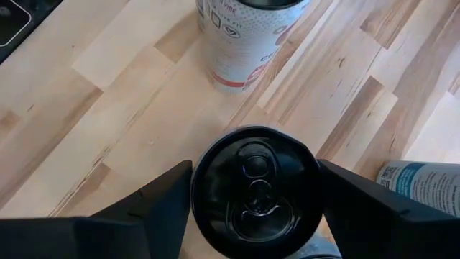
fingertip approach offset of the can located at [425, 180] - 7.7 centimetres.
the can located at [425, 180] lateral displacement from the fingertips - Right 15.6 centimetres.
